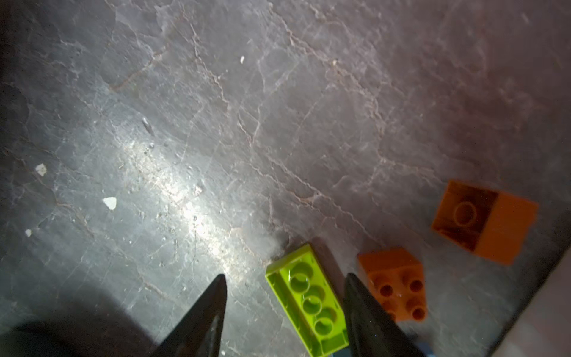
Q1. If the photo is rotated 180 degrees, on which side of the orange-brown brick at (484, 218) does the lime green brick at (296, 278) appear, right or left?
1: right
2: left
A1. 1

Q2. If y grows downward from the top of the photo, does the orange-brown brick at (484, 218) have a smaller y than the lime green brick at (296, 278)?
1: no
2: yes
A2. 2

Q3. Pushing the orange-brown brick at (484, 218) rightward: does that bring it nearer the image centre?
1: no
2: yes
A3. 1

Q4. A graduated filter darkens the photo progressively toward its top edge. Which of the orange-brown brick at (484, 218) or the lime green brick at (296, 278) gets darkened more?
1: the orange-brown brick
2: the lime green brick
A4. 1

